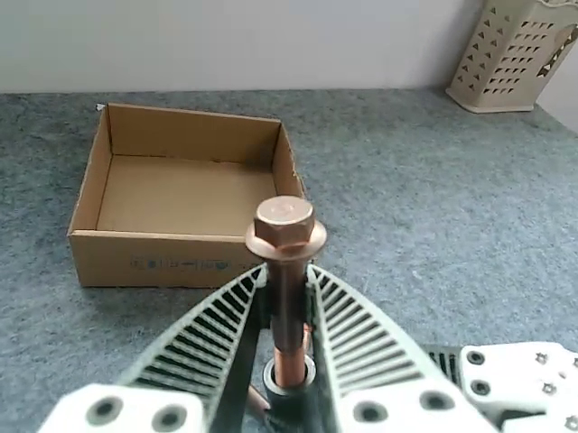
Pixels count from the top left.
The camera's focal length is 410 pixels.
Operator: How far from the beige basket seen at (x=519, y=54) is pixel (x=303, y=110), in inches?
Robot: 12.2 in
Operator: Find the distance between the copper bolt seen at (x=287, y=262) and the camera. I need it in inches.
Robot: 4.1 in
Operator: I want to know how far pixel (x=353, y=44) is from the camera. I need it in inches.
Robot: 20.7 in
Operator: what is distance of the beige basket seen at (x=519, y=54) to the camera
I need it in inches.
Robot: 21.8 in
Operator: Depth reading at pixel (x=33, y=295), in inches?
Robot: 10.4 in
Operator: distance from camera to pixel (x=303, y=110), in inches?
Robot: 19.9 in
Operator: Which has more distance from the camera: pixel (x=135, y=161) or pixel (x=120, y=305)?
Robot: pixel (x=135, y=161)
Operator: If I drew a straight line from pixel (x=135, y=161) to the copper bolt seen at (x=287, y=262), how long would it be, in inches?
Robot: 12.2 in
